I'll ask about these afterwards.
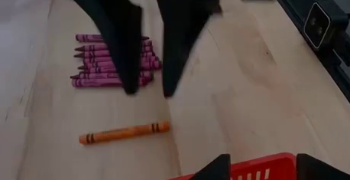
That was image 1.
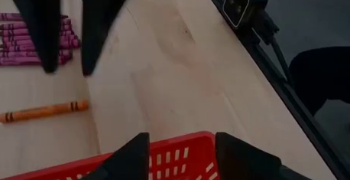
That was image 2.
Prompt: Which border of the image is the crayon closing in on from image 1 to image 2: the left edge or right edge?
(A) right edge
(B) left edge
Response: B

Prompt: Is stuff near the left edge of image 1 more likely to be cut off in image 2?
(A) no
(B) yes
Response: B

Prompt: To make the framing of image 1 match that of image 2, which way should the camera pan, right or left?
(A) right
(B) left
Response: A

